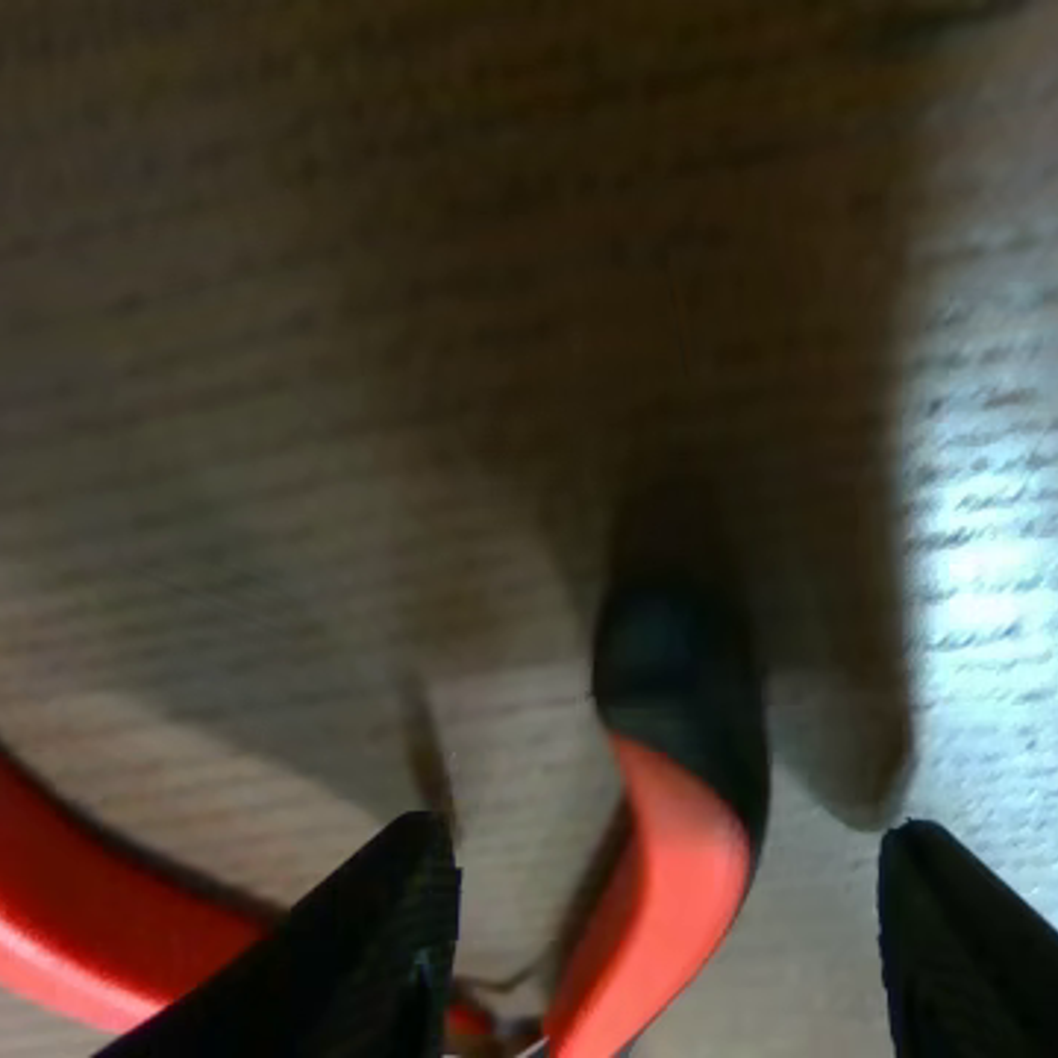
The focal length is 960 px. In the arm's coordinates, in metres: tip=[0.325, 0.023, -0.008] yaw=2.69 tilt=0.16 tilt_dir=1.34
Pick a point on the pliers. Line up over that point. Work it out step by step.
Pliers: pixel (89, 927)
Where the gripper would land: (663, 867)
Error right in the image ~ -0.055 m
Error up in the image ~ -0.001 m
Image right, in the arm's axes = (cos(yaw), sin(yaw)) = (cos(2.69), sin(2.69)) = (-0.900, 0.436)
Image up, in the arm's axes = (-sin(yaw), cos(yaw)) = (-0.436, -0.900)
Move = error right * image right + error up * image up = -0.055 * (-0.900, 0.436) + (-0.001) * (-0.436, -0.900) = (0.050, -0.023) m
Target = tip + move = (0.325, 0.023) + (0.050, -0.023) = (0.375, 0.000) m
Length of the move = sqrt(0.050**2 + (-0.023)**2) = 0.055 m
Lined up to begin with (within 0.02 m)? 0.055 >= 0.02, so no
